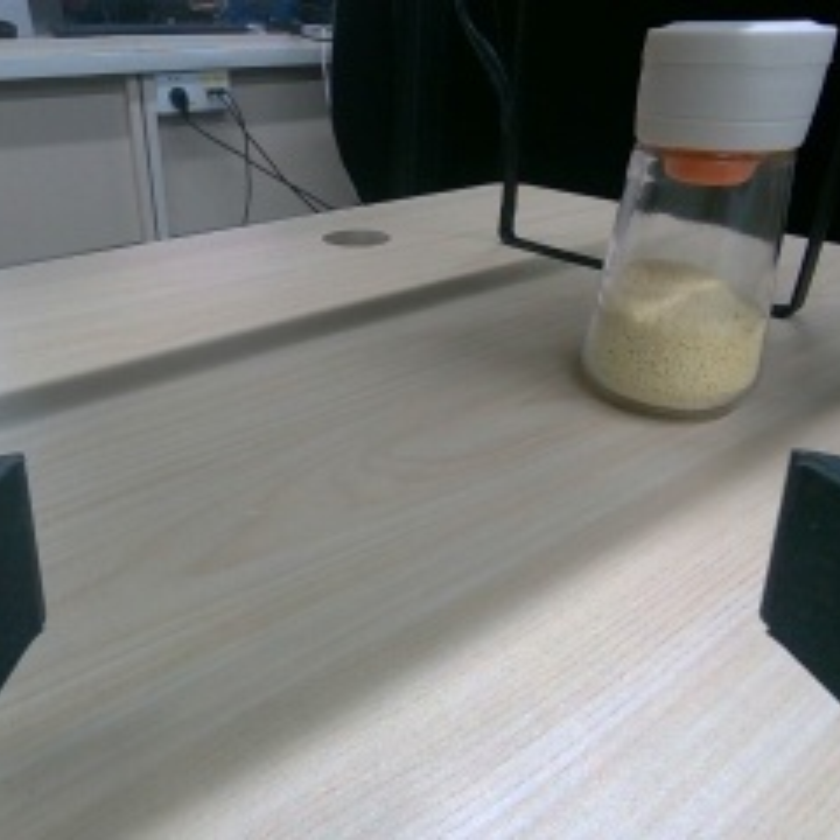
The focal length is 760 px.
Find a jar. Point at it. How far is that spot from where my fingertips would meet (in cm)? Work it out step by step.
Where the fingertips would meet: pixel (404, 470), depth ≈ 11.4 cm
Jar: pixel (701, 218), depth ≈ 33.4 cm
Ahead = object depth - fingertip depth = 33.4 - 11.4 = 22.0 cm
Right of the fingertips ≈ 15.0 cm
Down from the fingertips ≈ -9.7 cm
Straight-line distance = √(ahead² + right² + down²) = √(22.0² + 15.0² + (-9.7)²) = 28.3 cm
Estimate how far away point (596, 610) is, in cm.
24.4
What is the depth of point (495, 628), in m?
0.236
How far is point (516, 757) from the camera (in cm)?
19.3
